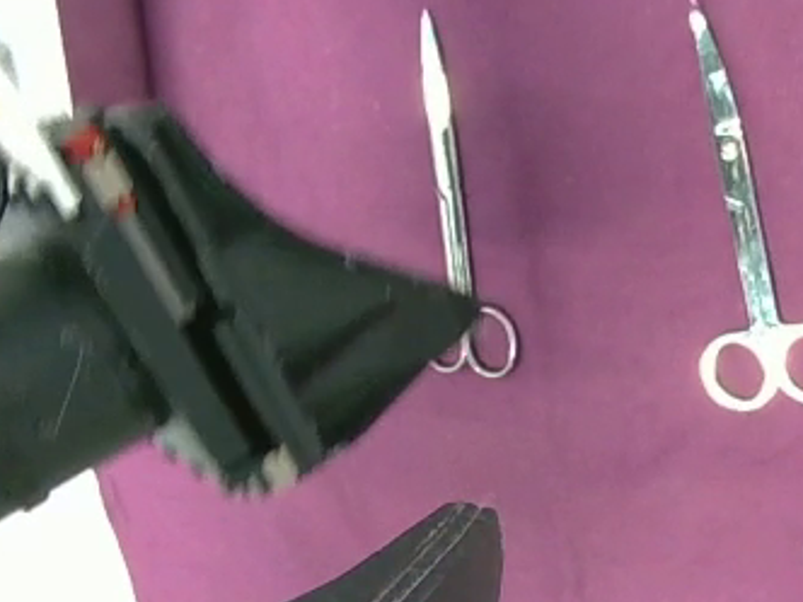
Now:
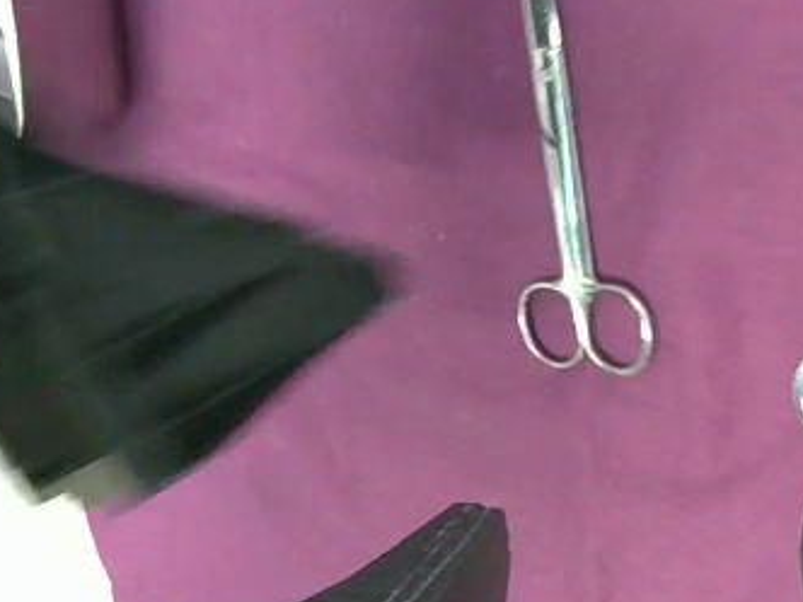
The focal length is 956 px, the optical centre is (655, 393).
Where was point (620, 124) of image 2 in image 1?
[545, 178]
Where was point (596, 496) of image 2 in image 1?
[561, 490]
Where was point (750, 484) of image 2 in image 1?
[680, 456]
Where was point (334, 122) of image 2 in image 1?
[330, 209]
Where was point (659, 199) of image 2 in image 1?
[580, 232]
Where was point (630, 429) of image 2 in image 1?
[581, 425]
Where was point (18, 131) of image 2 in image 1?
moved
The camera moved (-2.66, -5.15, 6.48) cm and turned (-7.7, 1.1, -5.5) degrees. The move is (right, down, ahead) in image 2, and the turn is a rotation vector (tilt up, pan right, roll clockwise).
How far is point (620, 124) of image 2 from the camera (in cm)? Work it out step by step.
Match in image 1: (545, 178)
Lens distortion: small
With the camera's turn undone = (545, 178) rotated by (7.7, -1.1, 5.5) degrees = (550, 26)
Shift in y = 26 - 124 = -98 px
Pixels from centre = 26 - 393 = -367 px
Depth = (focal length * move down - pixels from centre * move ahead) / shift = (956 * (-5.15) - (-367) * 6.48) / (-98) = (-4923.4 - (-2378.16)) / (-98) = -2545.24 / (-98) = 26.0 cm
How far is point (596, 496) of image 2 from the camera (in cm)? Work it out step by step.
Match in image 1: (561, 490)
Lens distortion: small
With the camera's turn undone = (561, 490) rotated by (7.7, -1.1, 5.5) degrees = (540, 351)
Shift in y = 351 - 496 = -145 px
Pixels from centre = 351 - 393 = -42 px
Depth = (focal length * move down - pixels from centre * move ahead) / shift = (956 * (-5.15) - (-42) * 6.48) / (-145) = (-4923.4 - (-272.16)) / (-145) = -4651.24 / (-145) = 32.1 cm
